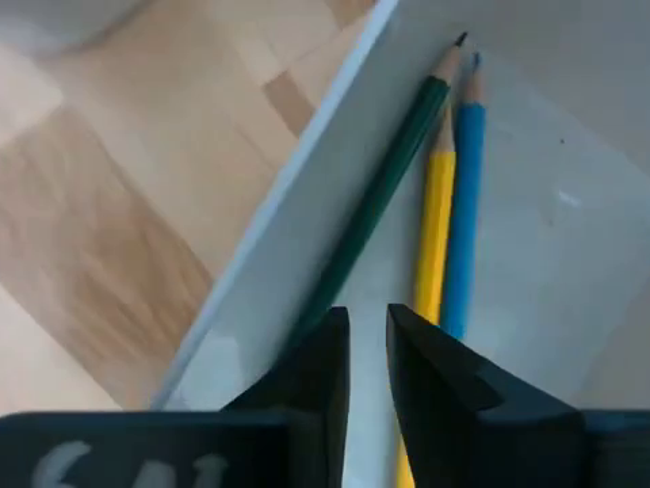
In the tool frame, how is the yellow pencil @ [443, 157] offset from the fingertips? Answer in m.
The hand-frame displacement from the fingertips to the yellow pencil @ [443, 157] is 0.025 metres to the right, 0.036 metres up and 0.035 metres forward.
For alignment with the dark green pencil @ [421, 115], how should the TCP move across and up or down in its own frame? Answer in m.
Go 0.018 metres to the right and 0.048 metres up.
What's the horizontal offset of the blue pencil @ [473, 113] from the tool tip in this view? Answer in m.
Estimate: 0.034 metres to the right.
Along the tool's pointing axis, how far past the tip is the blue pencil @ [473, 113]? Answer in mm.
Around 39 millimetres to go.
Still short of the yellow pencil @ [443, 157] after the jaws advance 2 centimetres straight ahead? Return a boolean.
true
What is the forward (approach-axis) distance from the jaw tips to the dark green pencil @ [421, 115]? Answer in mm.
Around 37 millimetres to go.
